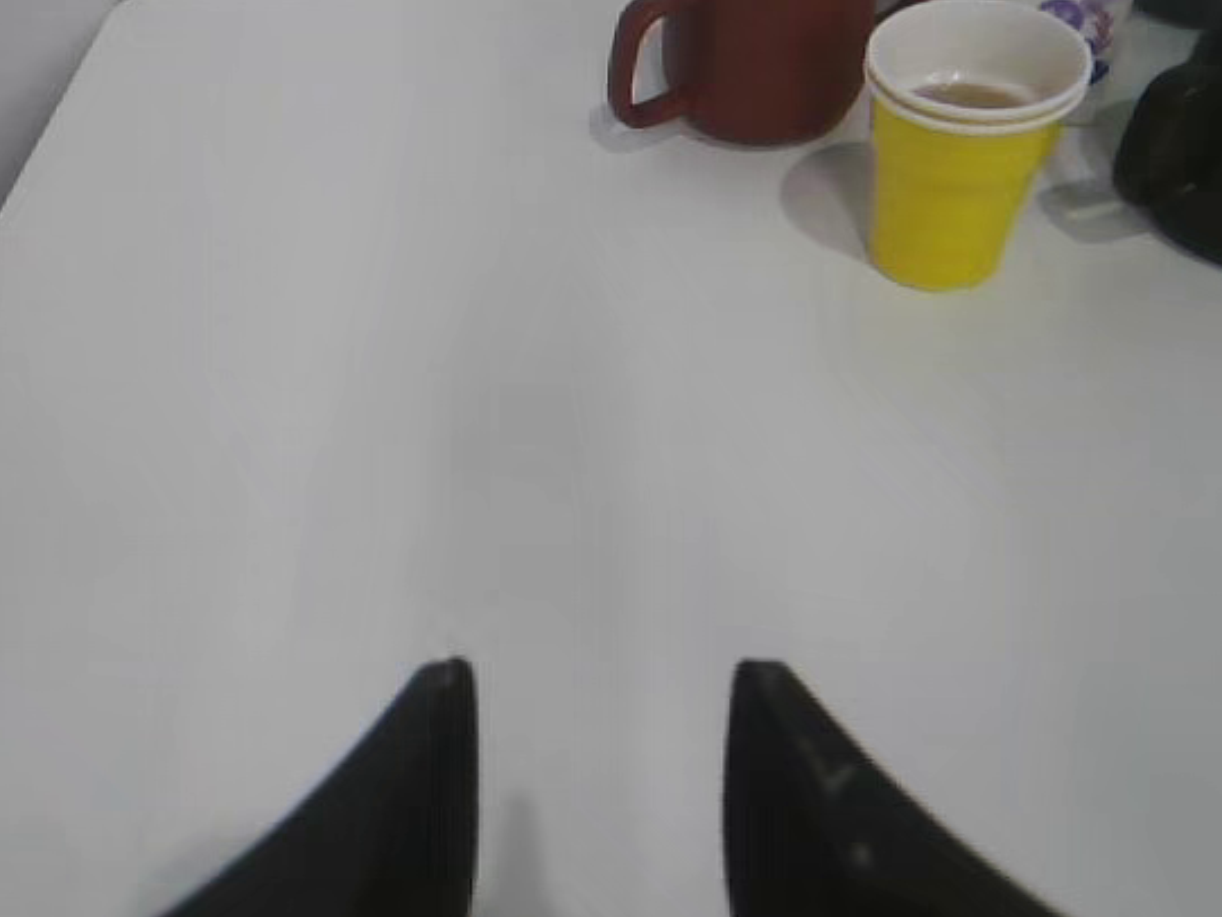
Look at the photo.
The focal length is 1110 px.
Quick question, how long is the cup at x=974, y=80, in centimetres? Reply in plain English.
Measured end to end, the cup at x=974, y=80 is approximately 9.6 cm.

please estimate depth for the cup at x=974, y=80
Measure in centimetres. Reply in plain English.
In this image, the depth of the cup at x=974, y=80 is roughly 39.9 cm.

